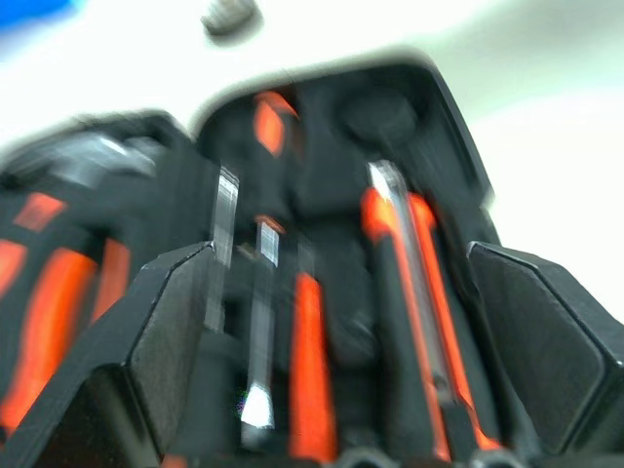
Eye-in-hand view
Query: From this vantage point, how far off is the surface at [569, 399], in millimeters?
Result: 64mm.
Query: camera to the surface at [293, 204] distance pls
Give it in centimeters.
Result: 18.6cm.
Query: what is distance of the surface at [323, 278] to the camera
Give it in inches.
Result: 6.3in.
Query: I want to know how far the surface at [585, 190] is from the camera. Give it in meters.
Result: 0.174m.
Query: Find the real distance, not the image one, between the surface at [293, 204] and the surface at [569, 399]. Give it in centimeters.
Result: 13.9cm.
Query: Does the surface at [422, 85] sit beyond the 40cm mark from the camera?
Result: No.
